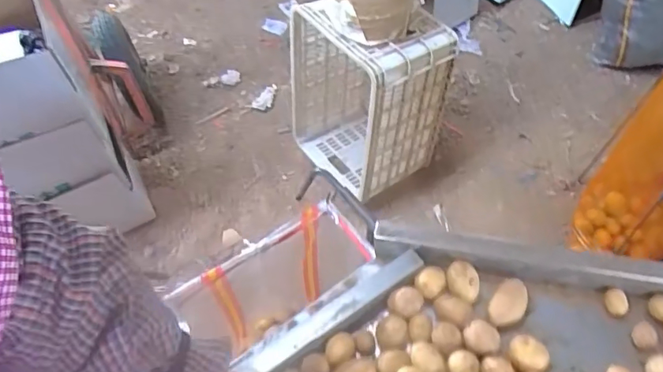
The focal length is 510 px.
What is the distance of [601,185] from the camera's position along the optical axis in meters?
1.419

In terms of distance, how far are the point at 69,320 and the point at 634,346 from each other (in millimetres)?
567

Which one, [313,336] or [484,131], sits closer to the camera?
[313,336]

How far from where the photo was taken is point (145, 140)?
1.665 metres

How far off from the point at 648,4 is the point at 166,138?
1.707 metres

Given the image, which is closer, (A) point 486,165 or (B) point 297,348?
(B) point 297,348

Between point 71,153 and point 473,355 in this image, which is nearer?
point 473,355

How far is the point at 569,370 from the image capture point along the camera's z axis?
1.875 ft

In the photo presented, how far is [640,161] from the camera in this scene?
50.80 inches

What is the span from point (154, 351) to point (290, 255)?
459mm

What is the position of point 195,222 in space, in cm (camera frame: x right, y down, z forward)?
(-38.7, 10.1, 152.3)

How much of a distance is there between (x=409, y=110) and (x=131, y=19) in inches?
47.30

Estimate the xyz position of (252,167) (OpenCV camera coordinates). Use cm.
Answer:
(-24.0, -6.2, 161.9)

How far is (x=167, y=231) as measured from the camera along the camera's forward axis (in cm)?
153.9

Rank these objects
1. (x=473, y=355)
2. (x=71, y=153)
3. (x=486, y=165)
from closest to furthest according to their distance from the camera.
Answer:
(x=473, y=355) < (x=71, y=153) < (x=486, y=165)

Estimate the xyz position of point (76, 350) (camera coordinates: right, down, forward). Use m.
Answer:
(-0.180, 0.116, 0.393)

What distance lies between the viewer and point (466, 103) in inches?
69.13

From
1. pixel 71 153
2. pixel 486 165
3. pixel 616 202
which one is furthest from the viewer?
pixel 486 165

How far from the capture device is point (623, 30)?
1747 mm

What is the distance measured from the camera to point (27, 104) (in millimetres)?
1076

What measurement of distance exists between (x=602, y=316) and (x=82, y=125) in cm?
105.1

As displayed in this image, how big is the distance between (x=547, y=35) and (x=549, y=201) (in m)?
0.813

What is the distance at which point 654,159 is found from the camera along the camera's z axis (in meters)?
1.259
